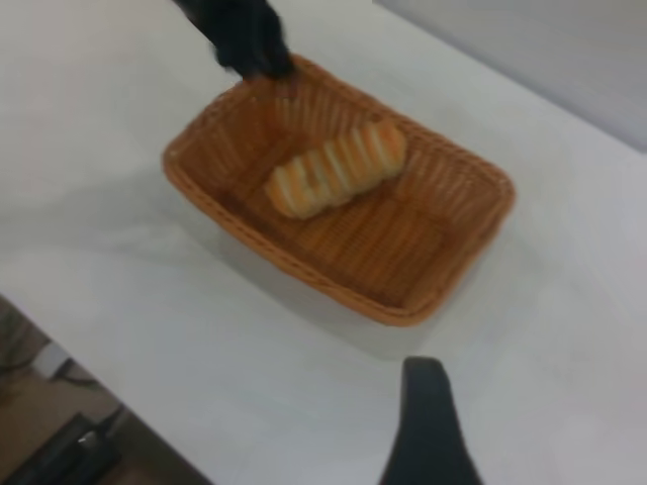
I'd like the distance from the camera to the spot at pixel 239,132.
64 cm
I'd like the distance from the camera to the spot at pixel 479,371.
58 cm
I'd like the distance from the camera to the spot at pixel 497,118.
73 cm
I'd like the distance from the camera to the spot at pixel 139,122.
70 cm
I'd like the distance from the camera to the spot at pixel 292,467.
53 cm
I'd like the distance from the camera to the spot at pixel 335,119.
65 cm
